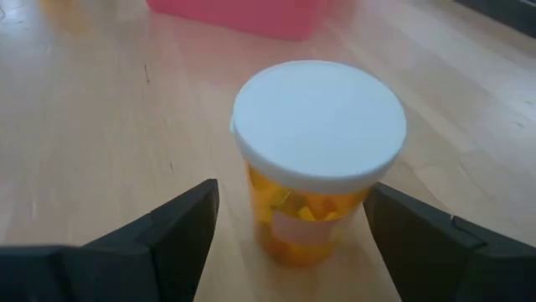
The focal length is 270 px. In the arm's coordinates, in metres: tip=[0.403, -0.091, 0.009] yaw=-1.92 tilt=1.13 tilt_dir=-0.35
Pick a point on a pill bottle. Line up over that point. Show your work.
Pill bottle: at (318, 159)
Going straight down, the gripper lands at: (293, 196)
Error right in the image ≈ 0.001 m
Error up in the image ≈ -0.021 m (as if seen from straight overhead; perspective puts the point's pixel above the landing spot)
Image right, in the arm's axes = (cos(yaw), sin(yaw)) = (cos(-1.92), sin(-1.92)) = (-0.342, -0.940)
Image up, in the arm's axes = (-sin(yaw), cos(yaw)) = (0.940, -0.342)
Move = error right · image right + error up · image up = 0.001 · (-0.342, -0.940) + (-0.021) · (0.940, -0.342) = (-0.020, 0.006) m
Target = tip + move = (0.403, -0.091) + (-0.020, 0.006) = (0.383, -0.085) m
Distance to move = √((-0.020)² + 0.006²) = 0.021 m
Already lined up (within 0.02 m)? 0.021 ≥ 0.02, so no
